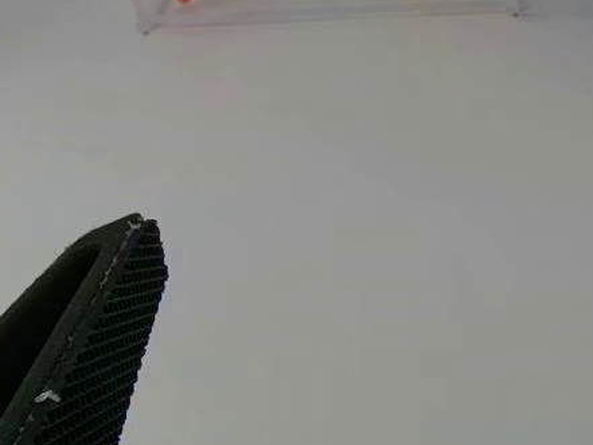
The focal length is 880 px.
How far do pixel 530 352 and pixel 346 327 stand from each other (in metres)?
0.07

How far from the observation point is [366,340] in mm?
312

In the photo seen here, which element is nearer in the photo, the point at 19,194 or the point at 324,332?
the point at 324,332

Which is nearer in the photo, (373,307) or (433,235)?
(373,307)

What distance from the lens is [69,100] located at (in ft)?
1.65

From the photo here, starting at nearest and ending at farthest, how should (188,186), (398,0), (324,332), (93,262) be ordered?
(93,262) < (324,332) < (188,186) < (398,0)

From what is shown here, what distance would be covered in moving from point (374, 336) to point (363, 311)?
0.02 meters

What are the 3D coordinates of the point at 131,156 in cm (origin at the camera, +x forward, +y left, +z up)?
(44.1, 7.8, 3.1)

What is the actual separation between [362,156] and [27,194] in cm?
15.4

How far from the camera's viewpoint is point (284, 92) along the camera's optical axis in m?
0.48

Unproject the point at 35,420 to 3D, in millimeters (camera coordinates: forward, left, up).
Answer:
(90, 25, -20)

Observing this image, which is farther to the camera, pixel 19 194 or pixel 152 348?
pixel 19 194

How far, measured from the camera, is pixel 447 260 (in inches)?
13.53

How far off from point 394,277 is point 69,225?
149 mm

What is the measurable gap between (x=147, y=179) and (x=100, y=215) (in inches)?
1.28

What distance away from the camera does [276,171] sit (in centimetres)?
41.3

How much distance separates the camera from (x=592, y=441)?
259 mm

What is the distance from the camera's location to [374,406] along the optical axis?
285 millimetres

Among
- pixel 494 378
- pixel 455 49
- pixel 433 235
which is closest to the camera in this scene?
pixel 494 378

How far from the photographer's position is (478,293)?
0.32m

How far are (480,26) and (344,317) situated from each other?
26.7 cm

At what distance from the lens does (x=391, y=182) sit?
39.5 cm

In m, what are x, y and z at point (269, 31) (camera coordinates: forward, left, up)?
(0.546, 0.014, 0.115)
